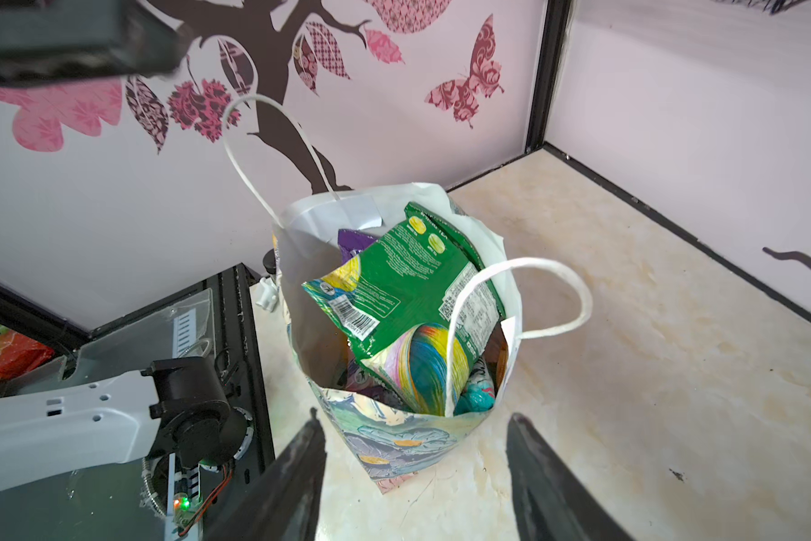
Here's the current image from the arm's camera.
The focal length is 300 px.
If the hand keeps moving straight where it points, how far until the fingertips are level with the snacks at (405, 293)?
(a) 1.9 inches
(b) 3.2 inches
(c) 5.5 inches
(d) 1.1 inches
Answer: (c)
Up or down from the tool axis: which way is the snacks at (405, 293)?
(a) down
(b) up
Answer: (a)
